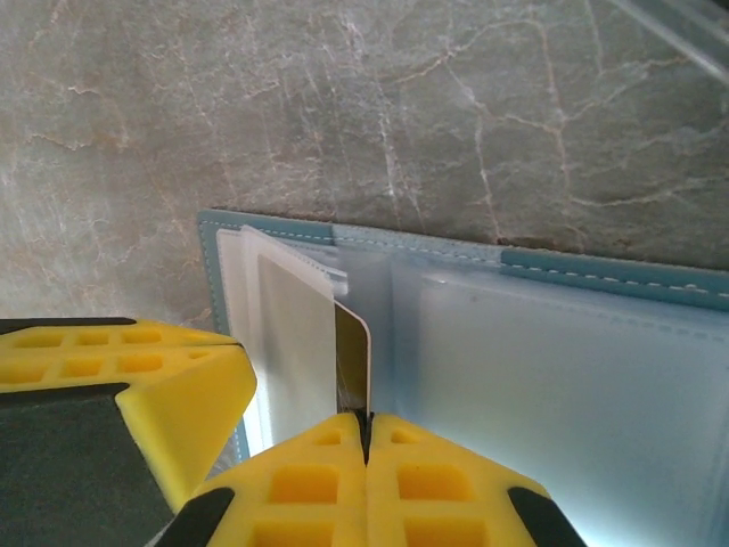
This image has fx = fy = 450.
Subtracting the depth of the spot at pixel (645, 73) from that of the gold credit card @ (352, 356) gives 3.9 centimeters.
As far as I can tell, the holder @ (592, 280) is 7.7 centimeters from the camera.
In terms of distance to the camera, between the spot at pixel (231, 275) and the spot at pixel (320, 459) the larger belongs to the spot at pixel (231, 275).
In this image, the depth of the spot at pixel (59, 94) is roughly 17.9 centimeters.
Comparing the spot at pixel (375, 172) with the spot at pixel (98, 307), the nearer to the camera is the spot at pixel (375, 172).
Looking through the camera, the spot at pixel (294, 398) is about 13.6 centimeters away.
The gold credit card @ (352, 356) and the spot at pixel (645, 73) are 7.7 centimeters apart.
The direct distance between the spot at pixel (294, 398) and the holder @ (592, 280) works out to 9.3 centimeters.
